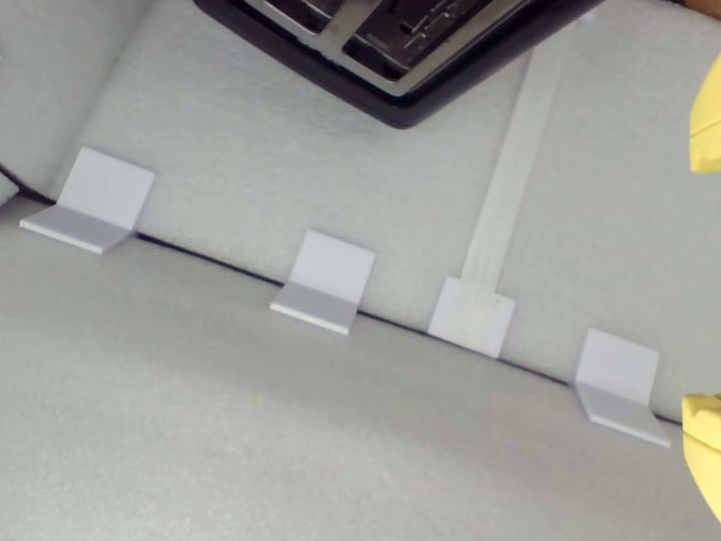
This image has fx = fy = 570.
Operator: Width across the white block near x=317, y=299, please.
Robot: I'd say 7.5 centimeters.
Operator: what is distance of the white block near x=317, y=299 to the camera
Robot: About 56.1 centimeters.
